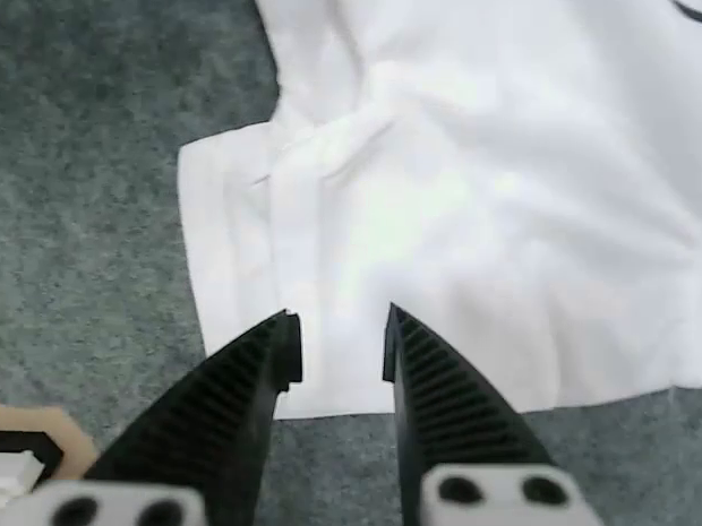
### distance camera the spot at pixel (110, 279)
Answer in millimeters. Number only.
188

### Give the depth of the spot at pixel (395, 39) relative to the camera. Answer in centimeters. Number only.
16.1

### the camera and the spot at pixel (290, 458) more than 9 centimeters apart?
yep

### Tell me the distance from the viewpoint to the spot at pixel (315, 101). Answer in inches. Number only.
6.5

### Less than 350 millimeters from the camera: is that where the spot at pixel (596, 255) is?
yep

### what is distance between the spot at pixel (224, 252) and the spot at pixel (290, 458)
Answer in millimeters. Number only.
97

